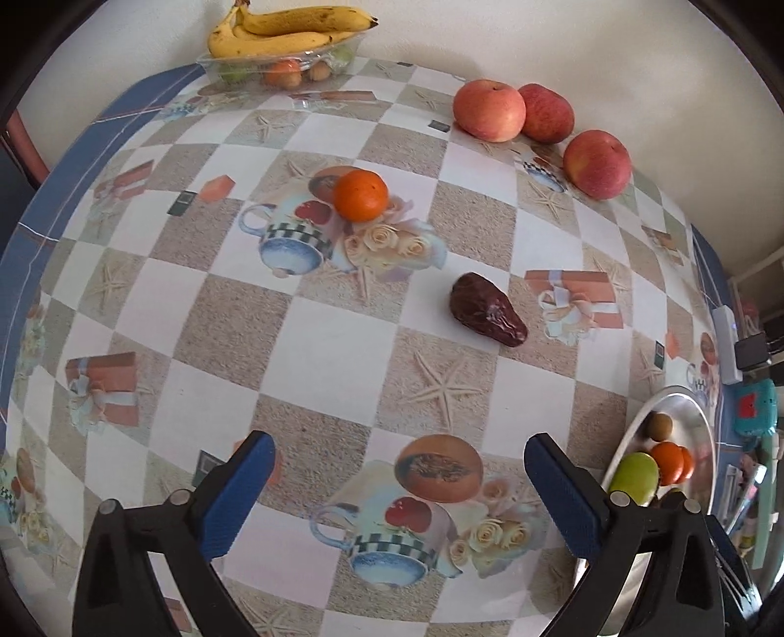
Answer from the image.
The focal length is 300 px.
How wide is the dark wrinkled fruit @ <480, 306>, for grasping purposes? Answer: roughly 2.7 centimeters
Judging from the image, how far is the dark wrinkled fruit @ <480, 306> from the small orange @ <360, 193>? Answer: roughly 9.9 centimeters
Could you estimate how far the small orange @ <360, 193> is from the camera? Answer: roughly 16.7 centimeters
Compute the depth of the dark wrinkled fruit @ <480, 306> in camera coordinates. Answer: roughly 15.9 centimeters
